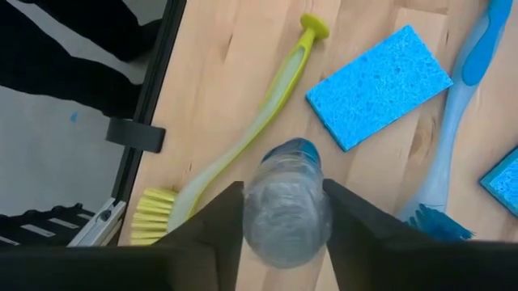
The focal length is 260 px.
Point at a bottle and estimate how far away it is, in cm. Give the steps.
Location: (286, 214)
Opposite edges: (244, 213), (326, 196)
Size in the image = √((326 - 244)² + (213 - 196)²) = 84 px
Real size ≈ 2.9 cm
Depth = focal length · real size / size in the image = 260 · 2.9 / 84 = 9.0 cm
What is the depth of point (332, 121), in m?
0.223
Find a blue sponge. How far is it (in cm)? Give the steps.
Location: (376, 89)
Opposite edges: (324, 124), (431, 54)
Size in the image = √((431 - 324)² + (124 - 54)²) = 128 px
Real size ≈ 10.6 cm
Depth = focal length · real size / size in the image = 260 · 10.6 / 128 = 21.5 cm
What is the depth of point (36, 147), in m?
1.233
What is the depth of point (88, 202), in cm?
117.2
